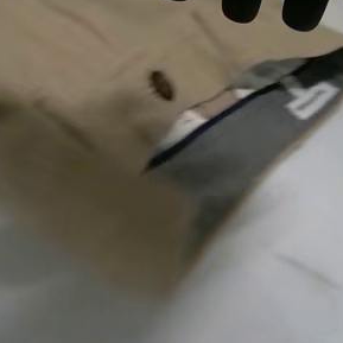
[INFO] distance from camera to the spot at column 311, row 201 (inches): 11.2
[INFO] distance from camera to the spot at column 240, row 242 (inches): 9.1
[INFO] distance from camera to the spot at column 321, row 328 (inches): 8.7
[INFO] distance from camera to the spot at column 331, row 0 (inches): 25.5
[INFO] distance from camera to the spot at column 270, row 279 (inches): 8.8
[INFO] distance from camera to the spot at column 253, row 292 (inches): 8.4
